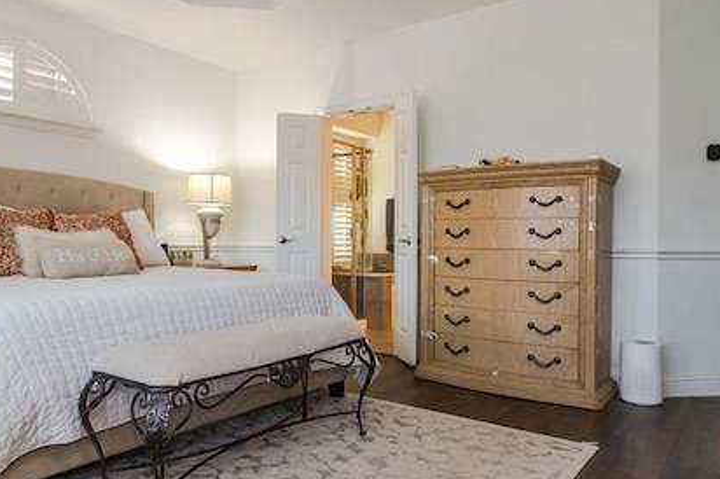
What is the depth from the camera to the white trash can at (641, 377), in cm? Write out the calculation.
Edge pixels: (639, 340), (641, 406)
Actual size across the line of sight ~ 38.2 cm
Apparent size = sqrt((641 - 639)**2 + (406 - 340)**2) = 66 px
Focal length ~ 570 px
Distance from the camera = focal length * actual size / apparent size = 570 * 38.2 / 66 = 329.9 cm
